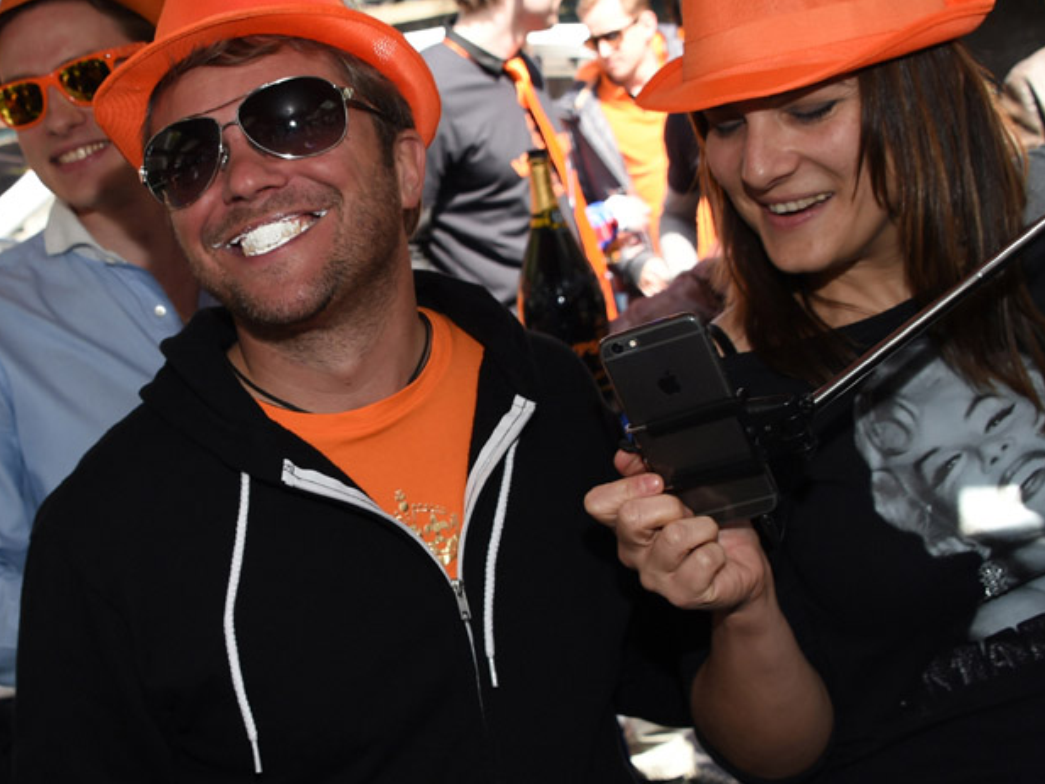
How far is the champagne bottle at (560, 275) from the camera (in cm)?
234.0
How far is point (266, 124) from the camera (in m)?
1.097
